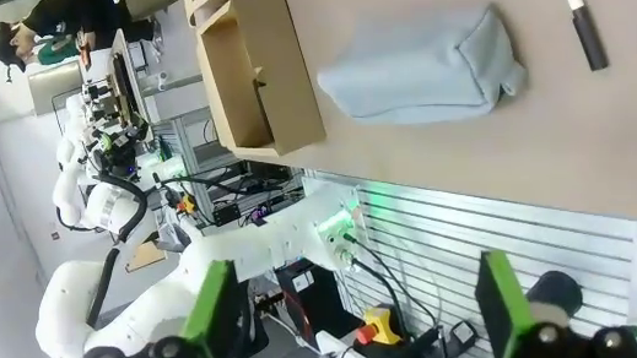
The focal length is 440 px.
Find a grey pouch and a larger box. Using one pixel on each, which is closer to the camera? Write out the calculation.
Grey pouch: pixel (438, 65), depth ≈ 34.9 cm
Larger box: pixel (277, 124), depth ≈ 63.5 cm
Comparison: 34.9 < 63.5
Answer: grey pouch
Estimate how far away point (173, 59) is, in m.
4.396
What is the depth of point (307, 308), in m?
2.239
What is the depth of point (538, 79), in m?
0.353
